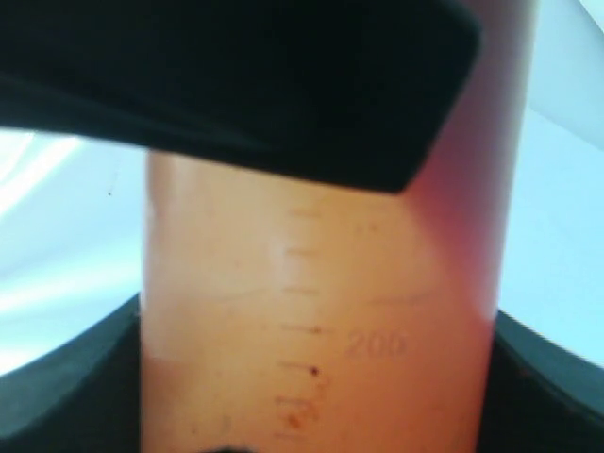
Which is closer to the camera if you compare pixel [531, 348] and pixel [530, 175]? Pixel [531, 348].
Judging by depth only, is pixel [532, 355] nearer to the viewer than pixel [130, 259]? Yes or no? Yes.
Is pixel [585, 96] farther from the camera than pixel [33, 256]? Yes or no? No.
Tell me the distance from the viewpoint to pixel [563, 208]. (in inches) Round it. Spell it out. Fifteen inches.
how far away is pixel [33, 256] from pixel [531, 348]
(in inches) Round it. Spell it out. Twenty inches.
